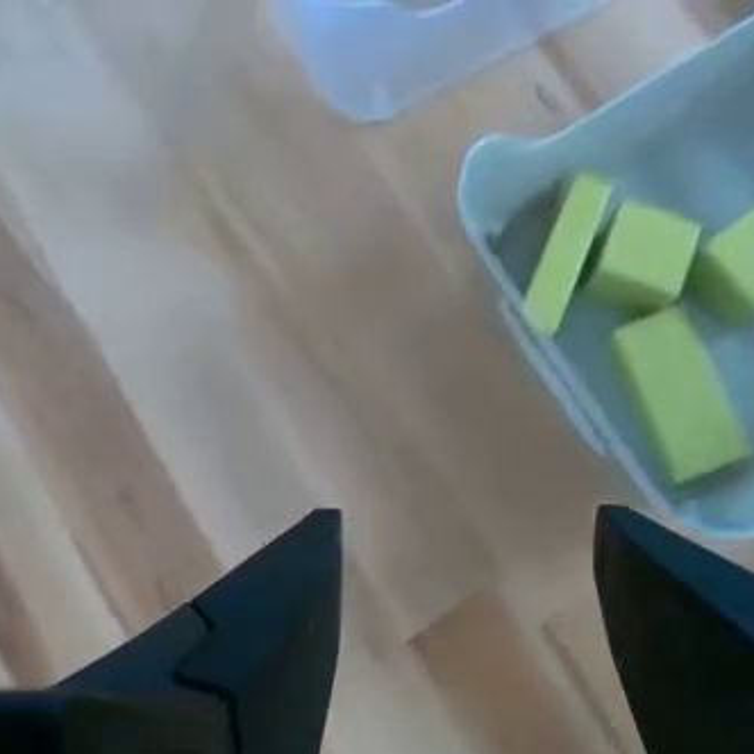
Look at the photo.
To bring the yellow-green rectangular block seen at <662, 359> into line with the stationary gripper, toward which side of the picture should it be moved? left
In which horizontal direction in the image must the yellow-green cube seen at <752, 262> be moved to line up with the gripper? left
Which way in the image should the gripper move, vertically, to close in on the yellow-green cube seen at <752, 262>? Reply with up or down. up
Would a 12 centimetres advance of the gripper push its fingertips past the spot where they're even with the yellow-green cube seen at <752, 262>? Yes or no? no
